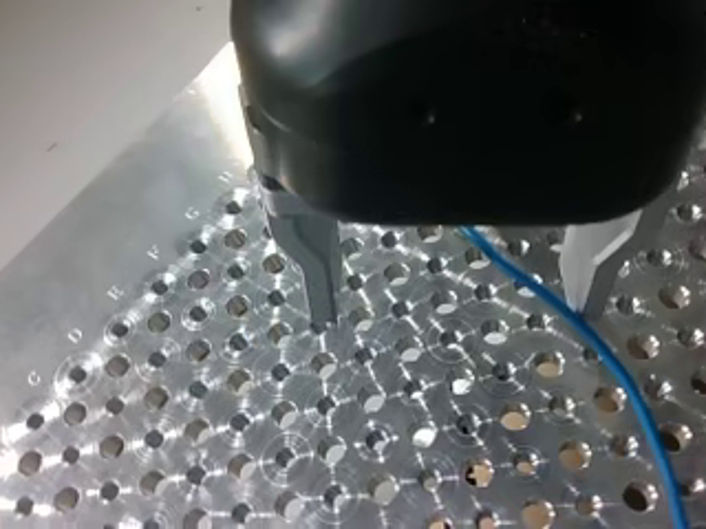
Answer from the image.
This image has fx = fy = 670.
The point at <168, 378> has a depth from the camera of 9.1 inches.
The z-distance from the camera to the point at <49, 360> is 9.7 inches.
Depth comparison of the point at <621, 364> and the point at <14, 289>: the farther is the point at <14, 289>.
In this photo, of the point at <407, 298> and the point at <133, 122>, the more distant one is the point at <133, 122>.
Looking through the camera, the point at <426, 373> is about 8.3 inches away.
